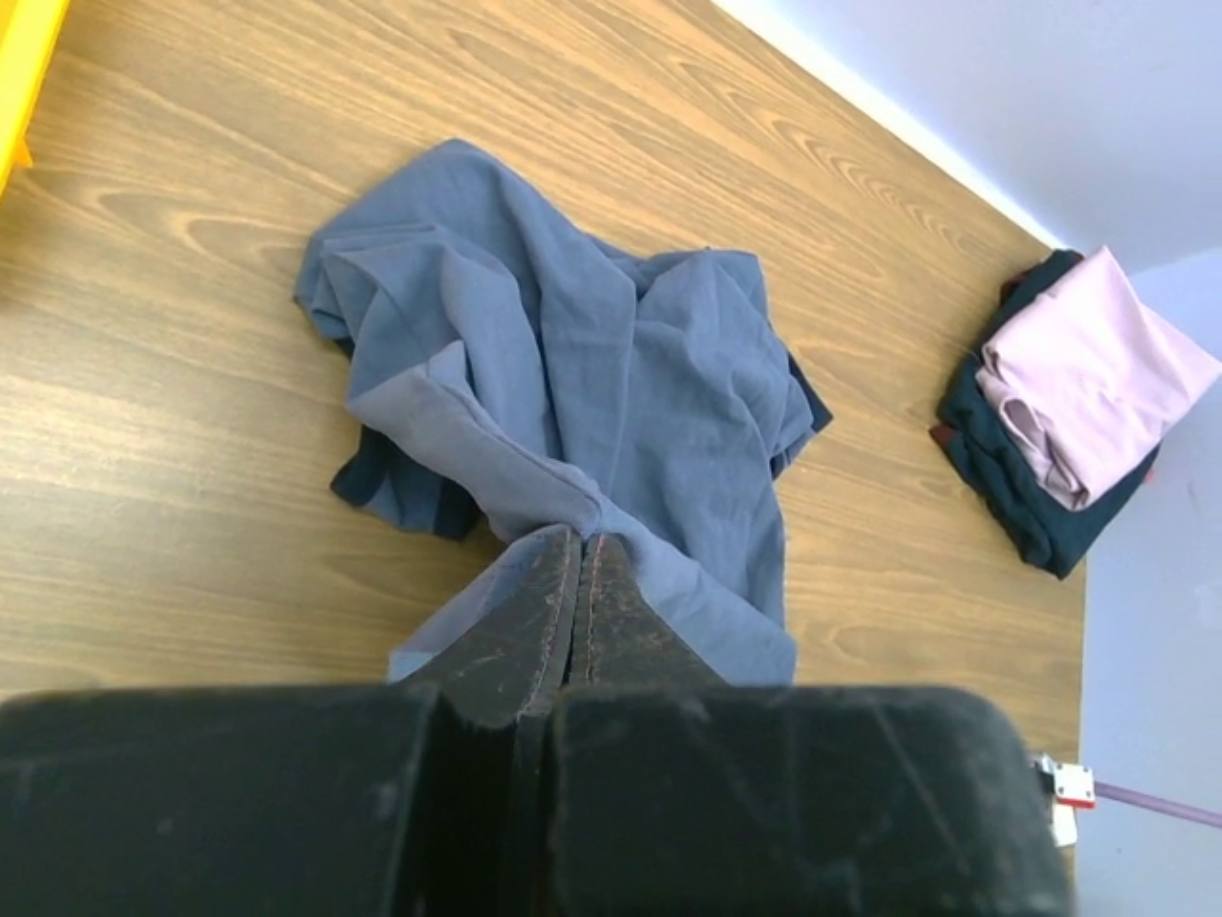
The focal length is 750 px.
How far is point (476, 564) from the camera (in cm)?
42.0
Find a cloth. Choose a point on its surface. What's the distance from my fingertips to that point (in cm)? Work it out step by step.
Where the fingertips would meet: at (587, 550), depth: about 14.9 cm
Cloth: at (592, 386), depth: about 41.7 cm
Forward = object depth - fingertip depth = 41.7 - 14.9 = 26.8 cm
Right of the fingertips: about -0.7 cm
Down from the fingertips: about -6.2 cm
Total distance = sqrt(forward^2 + right^2 + down^2) = sqrt(26.8^2 + (-0.7)^2 + (-6.2)^2) = 27.5 cm
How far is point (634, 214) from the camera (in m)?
0.499
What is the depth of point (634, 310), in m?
0.414
